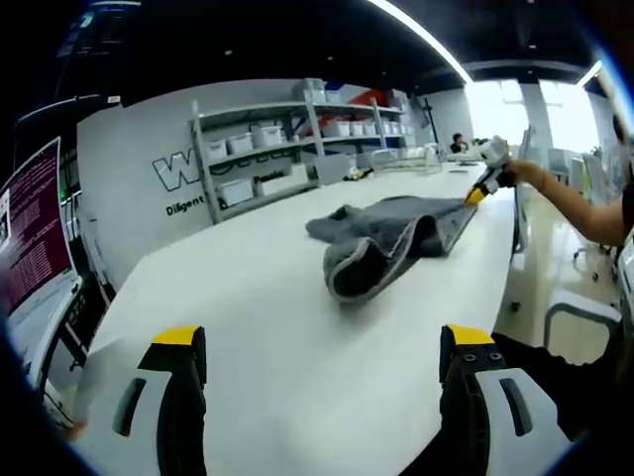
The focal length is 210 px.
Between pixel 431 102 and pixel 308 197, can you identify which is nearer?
pixel 308 197

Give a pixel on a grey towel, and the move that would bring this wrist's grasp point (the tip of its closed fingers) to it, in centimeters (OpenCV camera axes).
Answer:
(388, 236), offset (11.0, -5.2, 20.1)

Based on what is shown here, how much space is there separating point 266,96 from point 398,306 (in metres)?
3.597

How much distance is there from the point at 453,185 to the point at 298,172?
7.738ft

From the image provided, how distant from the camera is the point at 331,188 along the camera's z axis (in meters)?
1.257

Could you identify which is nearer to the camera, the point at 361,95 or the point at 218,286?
the point at 218,286

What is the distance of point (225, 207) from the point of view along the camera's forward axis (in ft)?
7.485

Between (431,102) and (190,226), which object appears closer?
(190,226)

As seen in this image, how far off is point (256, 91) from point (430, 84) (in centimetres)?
459.1

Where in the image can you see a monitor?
[30,238]

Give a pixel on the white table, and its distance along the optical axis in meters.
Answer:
(258, 327), 0.231 meters

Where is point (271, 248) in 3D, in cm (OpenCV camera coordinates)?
(-11.7, 2.5, 48.5)

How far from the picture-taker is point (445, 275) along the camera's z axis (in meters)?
0.240

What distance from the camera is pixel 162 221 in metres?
2.073

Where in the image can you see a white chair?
(582, 301)

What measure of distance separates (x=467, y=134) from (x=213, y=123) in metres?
5.995

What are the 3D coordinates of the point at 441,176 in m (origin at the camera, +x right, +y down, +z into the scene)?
(0.641, -0.329, 0.958)

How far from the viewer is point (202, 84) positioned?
2093mm

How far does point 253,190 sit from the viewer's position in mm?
2728

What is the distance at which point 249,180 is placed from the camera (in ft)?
7.930

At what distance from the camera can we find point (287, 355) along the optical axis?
0.183 meters
